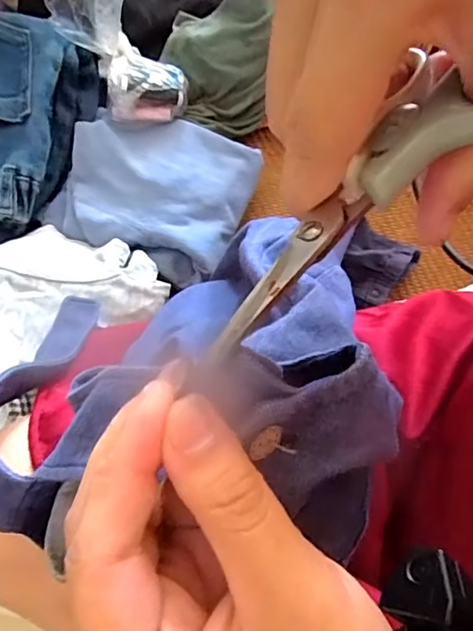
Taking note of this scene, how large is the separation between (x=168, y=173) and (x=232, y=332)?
0.390 metres

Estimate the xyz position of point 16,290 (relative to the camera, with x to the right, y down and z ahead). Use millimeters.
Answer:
(-177, -19, 439)

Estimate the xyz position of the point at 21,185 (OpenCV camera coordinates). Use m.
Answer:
(-0.187, -0.113, 0.479)

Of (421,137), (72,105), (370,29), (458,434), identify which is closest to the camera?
(370,29)

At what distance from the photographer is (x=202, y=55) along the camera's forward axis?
512 millimetres

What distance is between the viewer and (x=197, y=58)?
51.8cm

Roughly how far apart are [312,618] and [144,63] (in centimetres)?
49.5

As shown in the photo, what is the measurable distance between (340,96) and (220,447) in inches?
3.33

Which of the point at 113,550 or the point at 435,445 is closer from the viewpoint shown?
the point at 113,550

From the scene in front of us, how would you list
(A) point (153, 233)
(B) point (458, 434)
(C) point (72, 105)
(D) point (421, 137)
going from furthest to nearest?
1. (C) point (72, 105)
2. (A) point (153, 233)
3. (B) point (458, 434)
4. (D) point (421, 137)

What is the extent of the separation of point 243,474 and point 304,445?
32mm

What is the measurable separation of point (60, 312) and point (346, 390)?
1.066 ft

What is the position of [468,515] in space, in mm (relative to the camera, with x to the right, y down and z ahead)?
(146, 125, 314)

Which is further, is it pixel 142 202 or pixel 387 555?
pixel 142 202

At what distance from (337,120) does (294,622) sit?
11.4cm

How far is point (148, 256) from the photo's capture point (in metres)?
0.482

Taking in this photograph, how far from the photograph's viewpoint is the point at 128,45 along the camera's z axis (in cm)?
50.9

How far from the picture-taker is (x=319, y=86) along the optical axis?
0.389ft

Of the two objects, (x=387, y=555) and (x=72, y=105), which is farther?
(x=72, y=105)

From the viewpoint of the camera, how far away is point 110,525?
11.4 centimetres

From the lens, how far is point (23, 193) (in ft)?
1.576

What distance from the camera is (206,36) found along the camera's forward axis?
508mm

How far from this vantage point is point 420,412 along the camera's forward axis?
1.148ft
